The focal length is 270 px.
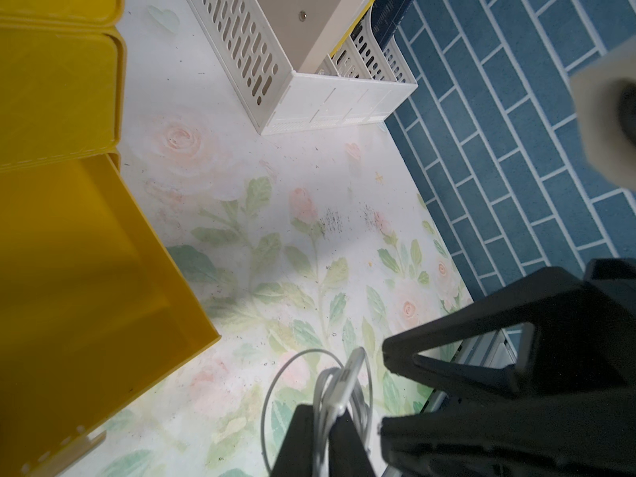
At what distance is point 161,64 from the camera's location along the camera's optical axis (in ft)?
1.000

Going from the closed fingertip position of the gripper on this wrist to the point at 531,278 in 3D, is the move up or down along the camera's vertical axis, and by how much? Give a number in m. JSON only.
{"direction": "up", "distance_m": 0.041}

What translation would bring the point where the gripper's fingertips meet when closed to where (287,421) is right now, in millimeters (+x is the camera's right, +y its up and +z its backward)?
(-30, -106, -152)

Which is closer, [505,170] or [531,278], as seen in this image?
[531,278]

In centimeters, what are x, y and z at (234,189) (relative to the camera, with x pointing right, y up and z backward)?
(-9.3, 4.9, -30.0)

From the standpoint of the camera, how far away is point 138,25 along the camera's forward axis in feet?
1.001

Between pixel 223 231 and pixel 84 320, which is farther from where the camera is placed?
pixel 223 231

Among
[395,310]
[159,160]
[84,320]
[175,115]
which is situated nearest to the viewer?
[84,320]

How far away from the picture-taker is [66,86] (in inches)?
4.67

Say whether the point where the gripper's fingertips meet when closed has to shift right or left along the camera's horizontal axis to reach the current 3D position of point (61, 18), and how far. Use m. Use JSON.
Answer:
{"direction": "left", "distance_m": 0.090}

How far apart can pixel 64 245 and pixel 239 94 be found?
0.253 m

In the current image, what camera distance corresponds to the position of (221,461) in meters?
0.204

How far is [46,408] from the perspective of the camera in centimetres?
16.0

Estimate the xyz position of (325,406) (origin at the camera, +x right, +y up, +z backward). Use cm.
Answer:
(0.2, -4.8, -7.8)

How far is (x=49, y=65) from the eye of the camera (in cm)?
10.8

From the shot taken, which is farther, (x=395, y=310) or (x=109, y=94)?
(x=395, y=310)

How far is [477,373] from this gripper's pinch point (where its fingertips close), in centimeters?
6.7

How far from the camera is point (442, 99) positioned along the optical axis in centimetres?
54.8

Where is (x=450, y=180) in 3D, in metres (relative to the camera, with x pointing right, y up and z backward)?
(0.282, 0.113, -0.576)

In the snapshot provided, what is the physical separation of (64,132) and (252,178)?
19.2 cm

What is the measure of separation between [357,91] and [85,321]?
0.394m

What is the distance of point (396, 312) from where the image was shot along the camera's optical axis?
1.280 ft

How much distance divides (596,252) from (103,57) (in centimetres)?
65.9

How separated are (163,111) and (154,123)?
19 millimetres

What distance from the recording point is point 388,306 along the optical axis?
38.3 cm

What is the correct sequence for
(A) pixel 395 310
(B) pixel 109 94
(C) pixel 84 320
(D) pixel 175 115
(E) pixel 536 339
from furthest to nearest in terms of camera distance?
(A) pixel 395 310, (D) pixel 175 115, (C) pixel 84 320, (B) pixel 109 94, (E) pixel 536 339

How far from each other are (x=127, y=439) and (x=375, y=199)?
0.411m
